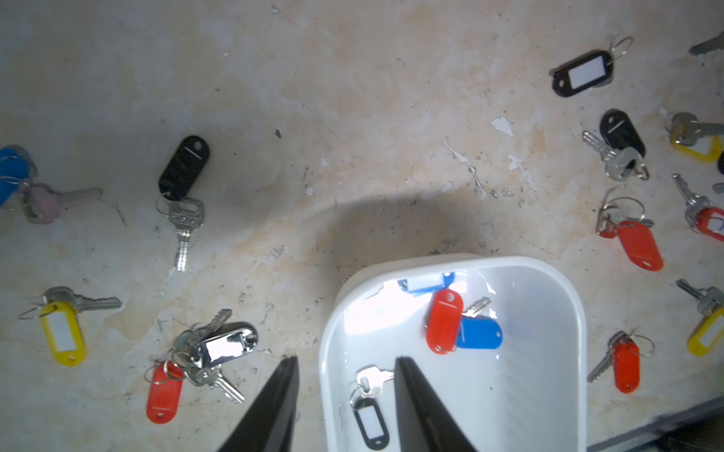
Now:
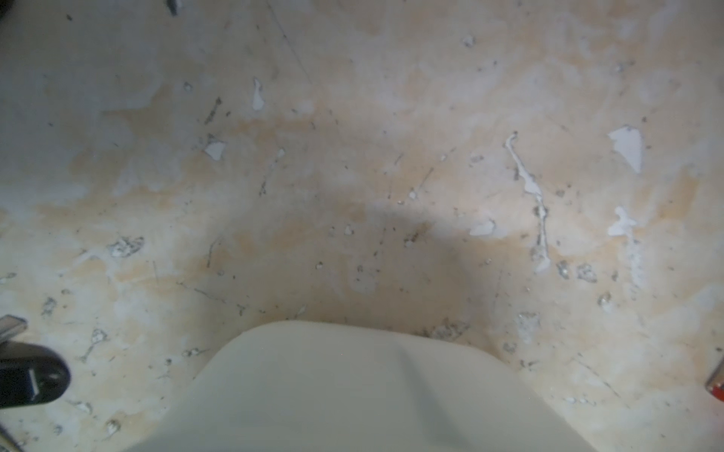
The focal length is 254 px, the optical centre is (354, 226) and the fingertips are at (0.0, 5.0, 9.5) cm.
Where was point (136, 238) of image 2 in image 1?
[280, 247]
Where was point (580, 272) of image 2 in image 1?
[503, 193]
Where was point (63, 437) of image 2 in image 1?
[258, 374]
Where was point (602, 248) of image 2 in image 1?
[510, 177]
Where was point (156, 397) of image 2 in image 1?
[304, 333]
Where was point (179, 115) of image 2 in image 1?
[290, 180]
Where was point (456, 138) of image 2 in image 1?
[420, 149]
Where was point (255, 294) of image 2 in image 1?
[344, 257]
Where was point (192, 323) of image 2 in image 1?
[315, 284]
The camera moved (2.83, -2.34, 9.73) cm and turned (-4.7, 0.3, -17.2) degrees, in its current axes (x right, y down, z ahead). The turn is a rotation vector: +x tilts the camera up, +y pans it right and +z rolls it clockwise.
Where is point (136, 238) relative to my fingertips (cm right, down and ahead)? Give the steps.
Match in image 1: (280, 247)
Lens distortion: small
With the camera's turn undone = (280, 247) rotated by (4.7, -0.3, 17.2) degrees = (279, 203)
Parallax in x = 279 − 136 = 143 px
Pixels from centre = 279 − 354 = -75 px
Depth = (focal length × move right − pixels from centre × move ahead) ÷ parallax = (254 × 2.83 − (-75) × 9.73) ÷ 143 = (718.82 − (-729.75)) ÷ 143 = 1448.57 ÷ 143 = 10.1 cm
Right of the camera = (x − centre x) × depth ÷ focal length = (136 − 354) × 10.1 ÷ 254 = -8.7 cm
Down from the camera = (y − centre y) × depth ÷ focal length = (238 − 226) × 10.1 ÷ 254 = 0.5 cm
From the fingertips = (right, down, depth) − fingertips = (-8.7, 0.5, 10.1) − (0.0, 5.0, 9.5) = (-8.7, -4.5, 0.6) cm
Is that point where the fingertips would close? no
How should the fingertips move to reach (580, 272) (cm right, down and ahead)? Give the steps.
Match in image 1: (503, 193)
Lens distortion: small
With the camera's turn undone = (503, 193) rotated by (4.7, -0.3, 17.2) degrees = (508, 218)
Parallax in x = 508 − 580 = -72 px
Pixels from centre = 508 − 354 = 154 px
Depth = (focal length × move right − pixels from centre × move ahead) ÷ parallax = (254 × 2.83 − 154 × 9.73) ÷ (-72) = (718.82 − 1498.42) ÷ (-72) = -779.6 ÷ (-72) = 10.8 cm
Right of the camera = (x − centre x) × depth ÷ focal length = (580 − 354) × 10.8 ÷ 254 = 9.6 cm
Down from the camera = (y − centre y) × depth ÷ focal length = (272 − 226) × 10.8 ÷ 254 = 2.0 cm
From the fingertips = (right, down, depth) − fingertips = (9.6, 2.0, 10.8) − (0.0, 5.0, 9.5) = (9.6, -3.0, 1.3) cm
Is that point where the fingertips would close? no
